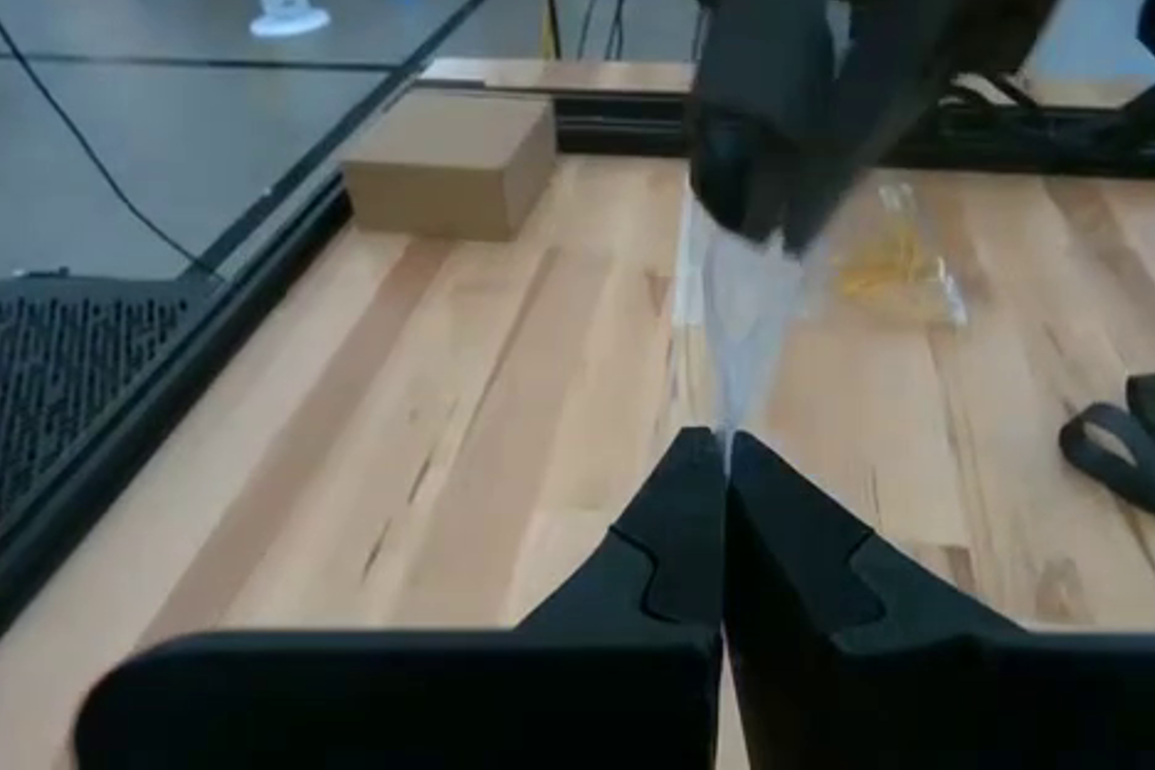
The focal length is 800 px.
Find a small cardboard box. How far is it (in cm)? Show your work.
Pixel: (452, 156)
Edges: (347, 157), (551, 172)
Apparent size = √((551 − 347)² + (172 − 157)²) = 205 px
Actual size ≈ 12.9 cm
Depth = focal length × actual size ÷ apparent size = 800 × 12.9 ÷ 205 = 50.3 cm
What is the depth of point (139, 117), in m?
2.572
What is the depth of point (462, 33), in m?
3.083
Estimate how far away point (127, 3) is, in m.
3.525
